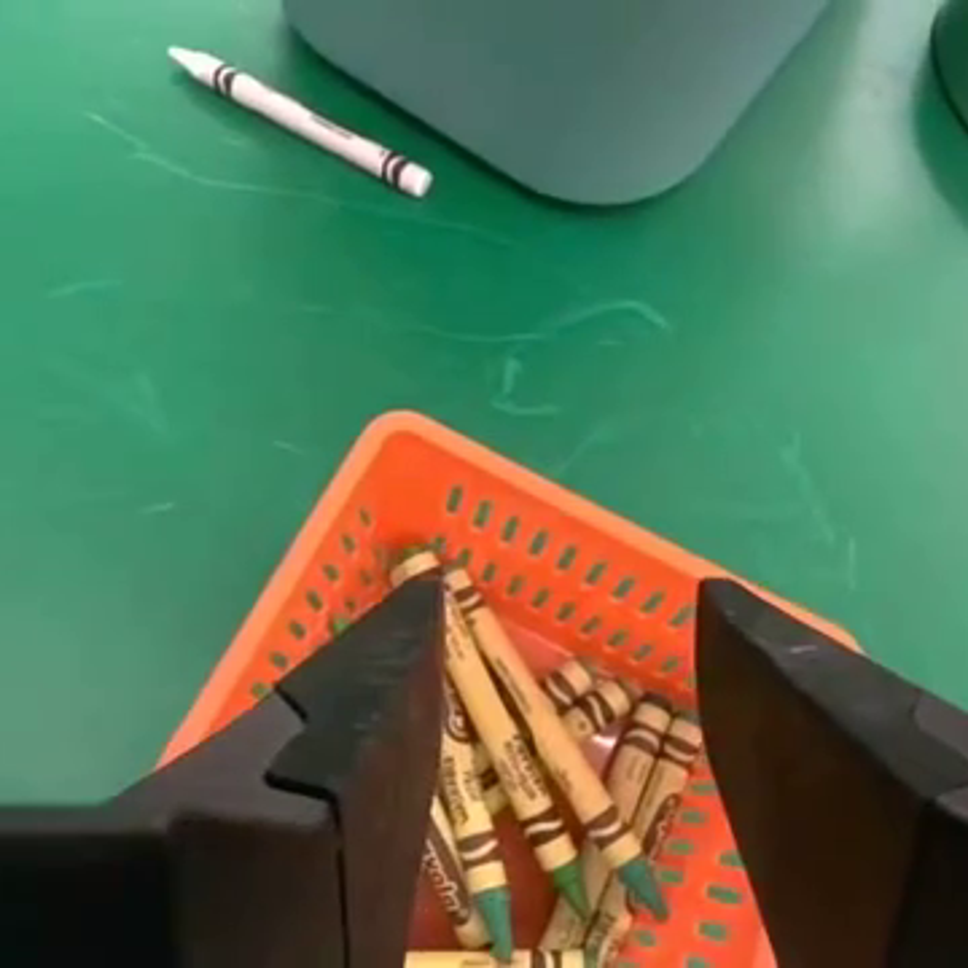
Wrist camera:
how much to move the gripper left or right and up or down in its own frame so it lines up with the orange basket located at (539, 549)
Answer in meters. 0.003 meters left / 0.027 meters down
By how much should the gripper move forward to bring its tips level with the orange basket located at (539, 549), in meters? ~0.080 meters
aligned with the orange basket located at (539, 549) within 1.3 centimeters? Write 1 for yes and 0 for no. 0
